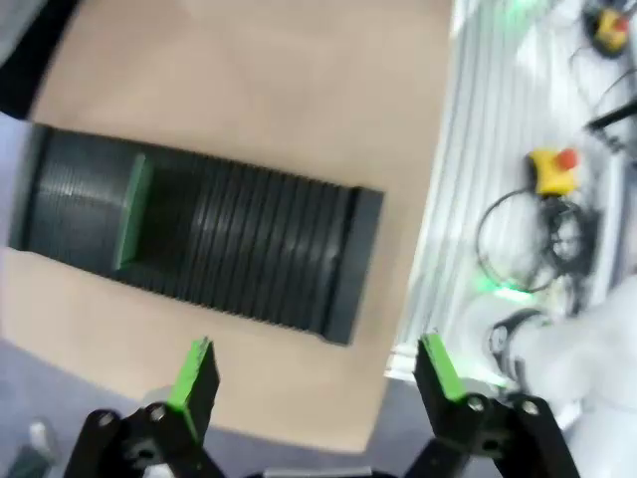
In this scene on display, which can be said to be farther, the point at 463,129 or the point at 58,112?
the point at 463,129

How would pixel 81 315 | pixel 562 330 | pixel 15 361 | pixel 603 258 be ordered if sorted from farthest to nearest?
pixel 15 361
pixel 603 258
pixel 81 315
pixel 562 330

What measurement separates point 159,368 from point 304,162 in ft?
1.043

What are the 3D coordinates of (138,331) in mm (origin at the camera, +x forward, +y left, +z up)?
(410, 227, -110)

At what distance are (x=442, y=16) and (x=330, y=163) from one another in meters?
0.296

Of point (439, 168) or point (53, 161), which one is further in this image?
point (439, 168)

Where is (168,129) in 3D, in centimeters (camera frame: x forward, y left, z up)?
(41.9, 19.0, 14.6)

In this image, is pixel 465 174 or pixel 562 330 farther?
pixel 465 174

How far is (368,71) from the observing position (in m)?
0.433

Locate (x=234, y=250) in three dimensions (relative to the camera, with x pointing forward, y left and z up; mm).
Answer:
(399, 94, -7)

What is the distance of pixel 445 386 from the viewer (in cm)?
10.5

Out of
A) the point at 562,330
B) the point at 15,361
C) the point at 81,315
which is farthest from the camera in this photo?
the point at 15,361

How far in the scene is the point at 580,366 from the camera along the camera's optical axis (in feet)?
1.018

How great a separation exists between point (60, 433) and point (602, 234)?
2.146 m

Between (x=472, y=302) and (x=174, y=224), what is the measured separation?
1.572 feet

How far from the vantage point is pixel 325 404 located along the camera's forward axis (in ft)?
1.388

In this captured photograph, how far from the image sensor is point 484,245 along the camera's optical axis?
23.11 inches

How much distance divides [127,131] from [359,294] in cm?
36.0

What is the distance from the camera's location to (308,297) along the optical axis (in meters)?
0.400

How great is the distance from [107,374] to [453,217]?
0.594 metres

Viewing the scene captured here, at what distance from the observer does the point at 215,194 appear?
0.399 metres

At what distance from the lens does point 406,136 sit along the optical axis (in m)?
0.433

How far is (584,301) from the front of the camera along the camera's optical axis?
57.5cm
